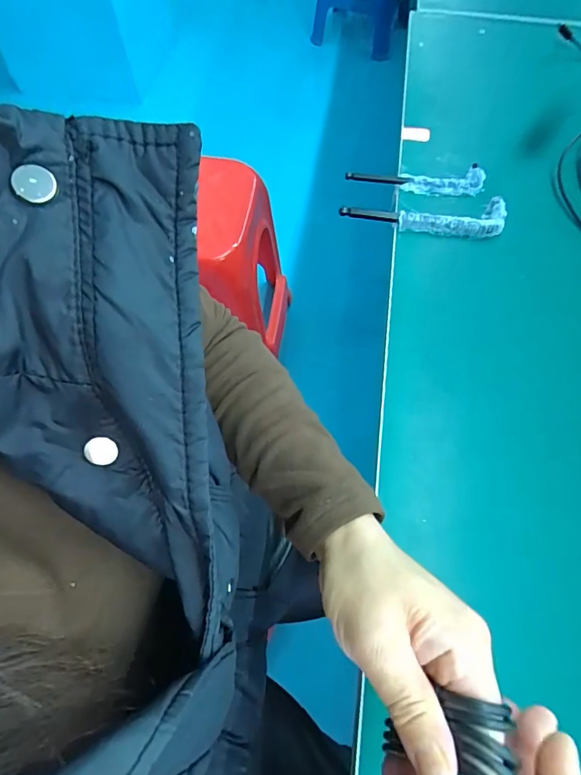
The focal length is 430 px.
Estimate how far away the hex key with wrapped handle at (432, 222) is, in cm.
47.8
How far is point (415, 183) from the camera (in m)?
0.497
